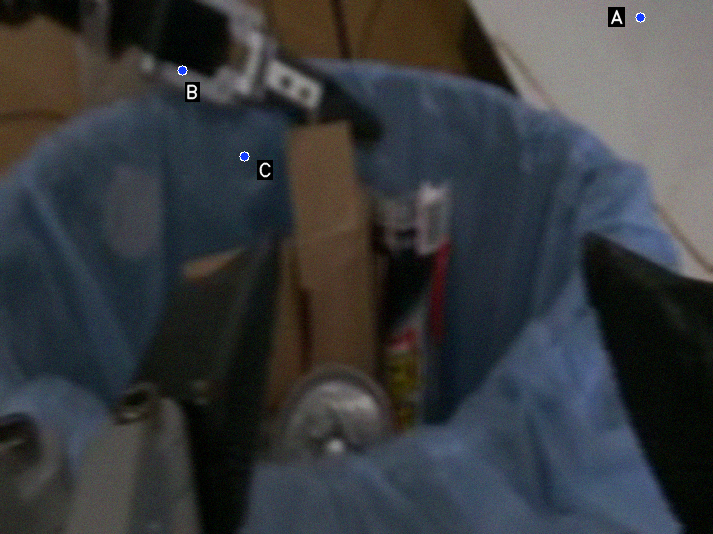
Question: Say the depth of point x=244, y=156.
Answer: ~31.1 cm

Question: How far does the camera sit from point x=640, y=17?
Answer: ~49.5 cm

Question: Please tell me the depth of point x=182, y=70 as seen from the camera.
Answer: ~27.8 cm

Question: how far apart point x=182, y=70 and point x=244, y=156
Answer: ~4.7 cm

